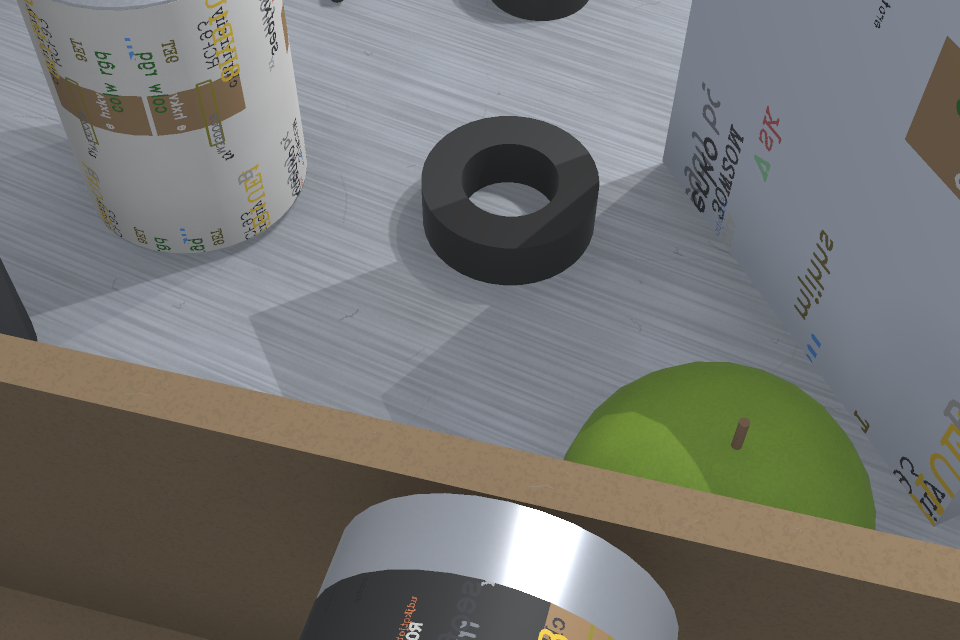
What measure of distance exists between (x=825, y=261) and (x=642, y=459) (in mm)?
106

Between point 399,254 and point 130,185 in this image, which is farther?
point 399,254

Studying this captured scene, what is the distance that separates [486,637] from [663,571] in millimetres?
55

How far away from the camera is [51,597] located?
0.332m

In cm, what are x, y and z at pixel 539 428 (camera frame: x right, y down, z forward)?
(1.8, 3.2, 36.9)

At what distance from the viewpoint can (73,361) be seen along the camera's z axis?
23.7 cm

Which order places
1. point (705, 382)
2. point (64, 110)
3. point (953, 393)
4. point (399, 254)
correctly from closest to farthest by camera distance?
point (705, 382)
point (953, 393)
point (64, 110)
point (399, 254)

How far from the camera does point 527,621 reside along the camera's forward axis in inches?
7.38

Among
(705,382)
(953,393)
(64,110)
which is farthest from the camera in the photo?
(64,110)

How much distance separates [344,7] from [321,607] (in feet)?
1.066

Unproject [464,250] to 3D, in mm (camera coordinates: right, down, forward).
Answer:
(-5, -22, 392)

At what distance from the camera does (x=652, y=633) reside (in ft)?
0.662

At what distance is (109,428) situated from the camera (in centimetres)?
23.9

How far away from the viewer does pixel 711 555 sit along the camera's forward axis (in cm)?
21.9

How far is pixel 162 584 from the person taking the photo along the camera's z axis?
302 millimetres

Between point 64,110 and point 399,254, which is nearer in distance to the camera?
point 64,110

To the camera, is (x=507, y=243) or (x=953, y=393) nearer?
(x=953, y=393)

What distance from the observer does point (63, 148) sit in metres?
0.435

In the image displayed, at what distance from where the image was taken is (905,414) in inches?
13.53

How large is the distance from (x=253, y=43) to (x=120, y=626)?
0.165 metres

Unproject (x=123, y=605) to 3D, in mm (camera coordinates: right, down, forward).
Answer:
(-93, 75, 322)

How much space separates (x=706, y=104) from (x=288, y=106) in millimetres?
132

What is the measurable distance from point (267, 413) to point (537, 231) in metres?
0.175
